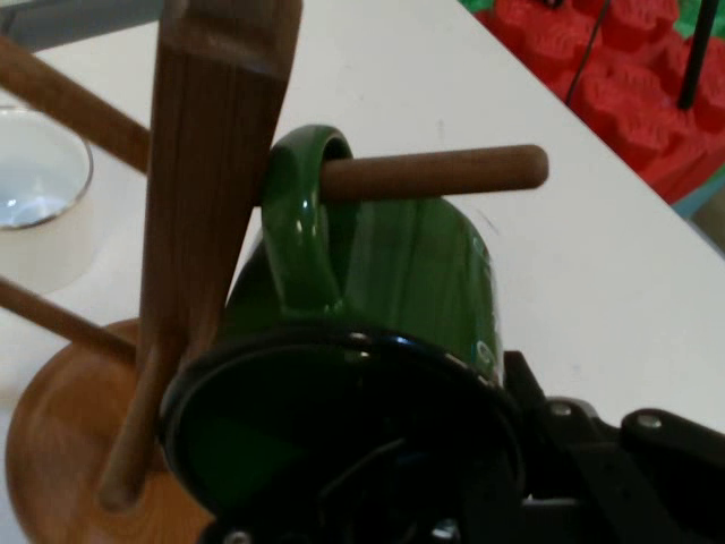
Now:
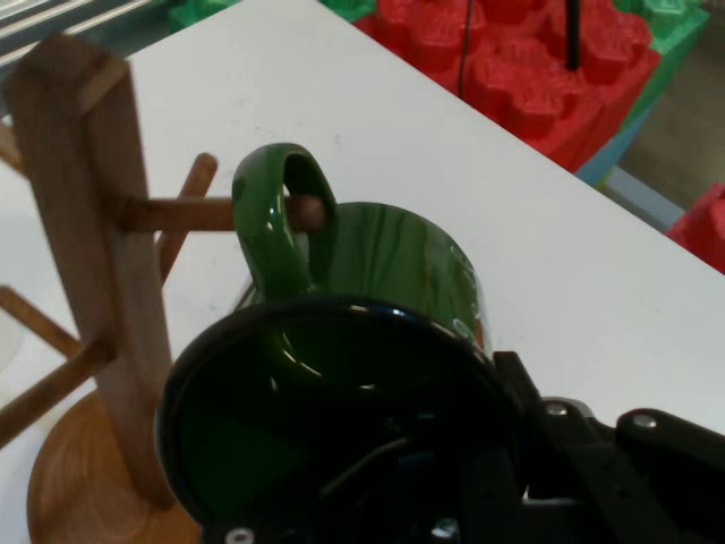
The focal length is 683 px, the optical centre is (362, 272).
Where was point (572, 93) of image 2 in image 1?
[679, 132]
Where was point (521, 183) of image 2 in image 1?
[621, 210]
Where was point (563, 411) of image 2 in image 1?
on the gripper
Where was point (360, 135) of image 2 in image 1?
[464, 127]
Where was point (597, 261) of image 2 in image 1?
[689, 307]
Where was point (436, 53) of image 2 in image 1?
[546, 63]
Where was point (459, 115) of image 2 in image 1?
[567, 127]
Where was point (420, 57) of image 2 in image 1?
[529, 64]
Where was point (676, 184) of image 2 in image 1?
out of view
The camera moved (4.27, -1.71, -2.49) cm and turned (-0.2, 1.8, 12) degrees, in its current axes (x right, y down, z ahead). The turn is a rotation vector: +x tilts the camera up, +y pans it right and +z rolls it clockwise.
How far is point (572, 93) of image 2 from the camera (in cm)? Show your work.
Same point in image 1: (679, 132)
Lens distortion: small
With the camera's turn undone = (679, 132) rotated by (0.2, -1.8, -12) degrees = (618, 72)
Disparity in x = 618 - 572 = 46 px
Pixels from centre = 618 - 362 = 256 px
Depth = (focal length * move right - pixels from centre * move ahead) / disparity = (683 * 4.27 - 256 * (-2.49)) / 46 = (2916.41 - (-637.44)) / 46 = 3553.85 / 46 = 77.3 cm
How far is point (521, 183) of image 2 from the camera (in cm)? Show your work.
Same point in image 1: (621, 210)
Lens distortion: small
With the camera's turn undone = (621, 210) rotated by (0.2, -1.8, -12) degrees = (578, 159)
Disparity in x = 578 - 521 = 57 px
Pixels from centre = 578 - 362 = 216 px
Depth = (focal length * move right - pixels from centre * move ahead) / disparity = (683 * 4.27 - 216 * (-2.49)) / 57 = (2916.41 - (-537.84)) / 57 = 3454.25 / 57 = 60.6 cm
